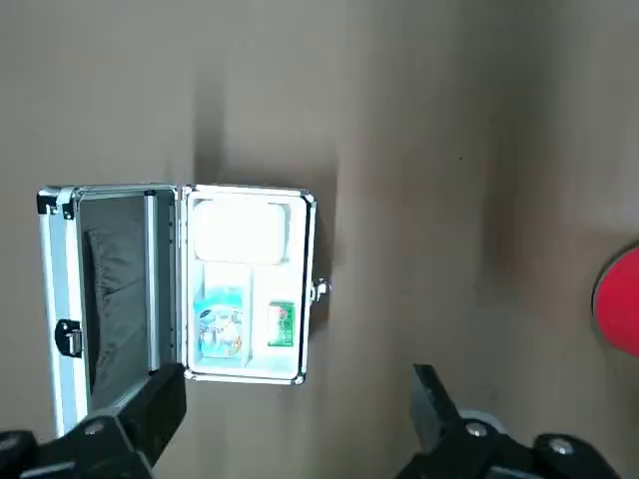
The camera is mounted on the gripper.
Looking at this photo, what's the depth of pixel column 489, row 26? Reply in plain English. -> The z-distance from the camera to pixel column 489, row 26 is 54.5 centimetres.
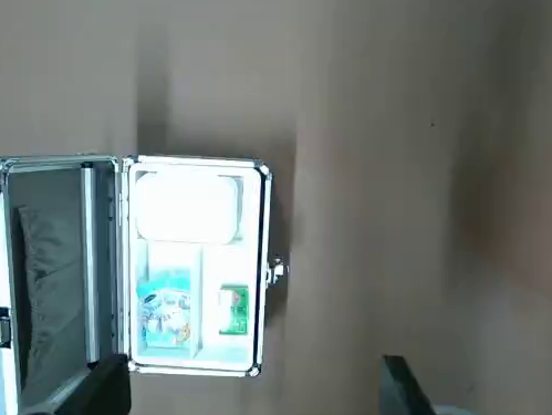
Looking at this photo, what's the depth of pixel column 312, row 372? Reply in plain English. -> The z-distance from the camera to pixel column 312, row 372 is 62.9 centimetres.
